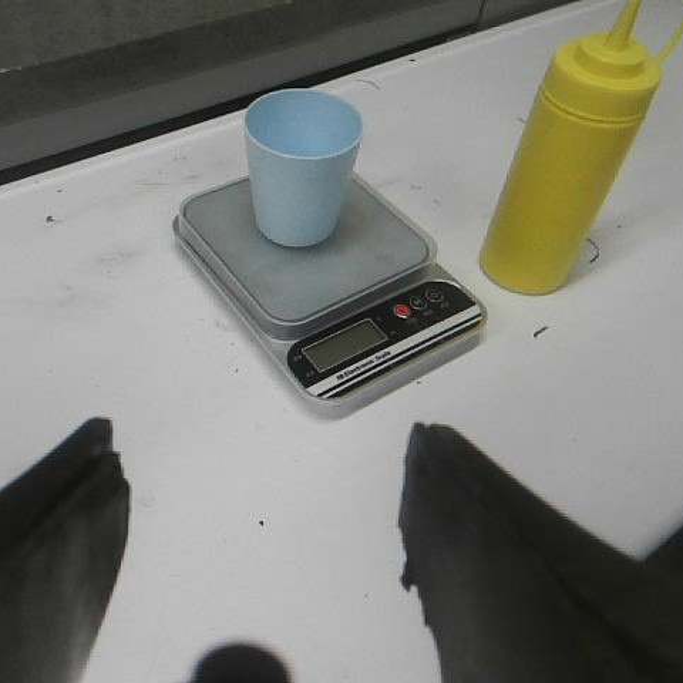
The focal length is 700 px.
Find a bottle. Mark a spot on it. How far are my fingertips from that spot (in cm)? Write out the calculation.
Where the fingertips would meet: at (269, 512), depth ≈ 11.6 cm
Bottle: at (602, 77), depth ≈ 39.9 cm
Ahead = object depth − fingertip depth = 39.9 − 11.6 = 28.3 cm
Right of the fingertips ≈ 18.6 cm
Down from the fingertips ≈ -16.6 cm
Straight-line distance = √(ahead² + right² + down²) = √(28.3² + 18.6² + (-16.6)²) = 37.7 cm
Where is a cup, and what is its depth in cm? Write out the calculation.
Position in the image: (302, 131)
Opposite edges: (303, 90), (303, 245)
Span in the image = 245 − 90 = 155 px
Real span ≈ 10.0 cm
Distance = focal length × real span ÷ span in the image = 700 × 10.0 ÷ 155 = 45.2 cm
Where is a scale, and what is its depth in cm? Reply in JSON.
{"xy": [359, 312], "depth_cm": 45.9}
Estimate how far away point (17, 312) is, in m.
0.476
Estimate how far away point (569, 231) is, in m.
0.467
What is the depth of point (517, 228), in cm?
47.9
